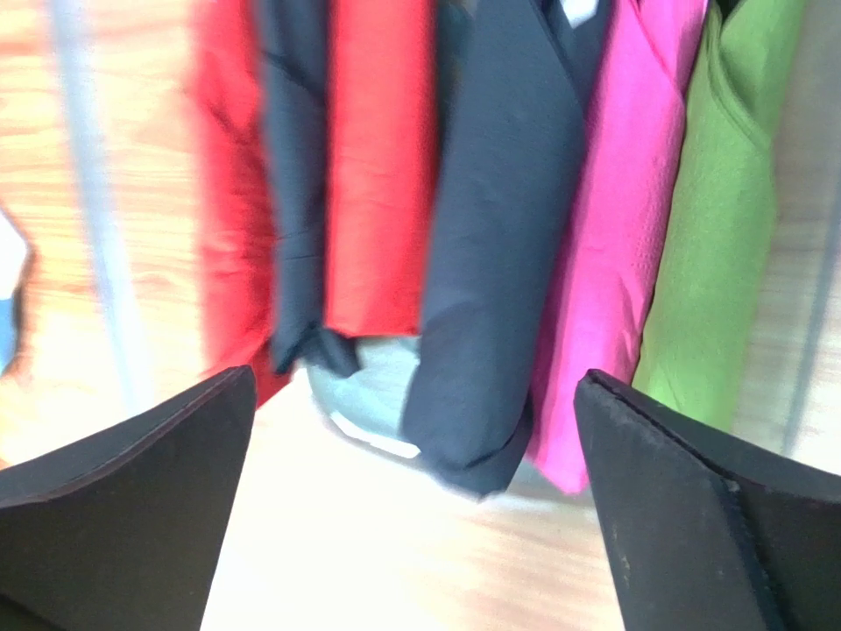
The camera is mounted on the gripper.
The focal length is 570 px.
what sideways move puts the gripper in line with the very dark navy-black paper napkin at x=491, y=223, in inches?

1.0 right

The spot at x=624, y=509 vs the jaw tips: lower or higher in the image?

lower

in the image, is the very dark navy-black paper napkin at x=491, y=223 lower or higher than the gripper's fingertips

higher

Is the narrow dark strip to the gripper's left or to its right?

left

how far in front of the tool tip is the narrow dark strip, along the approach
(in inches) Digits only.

3.8

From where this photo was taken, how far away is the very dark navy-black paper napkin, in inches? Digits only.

7.1

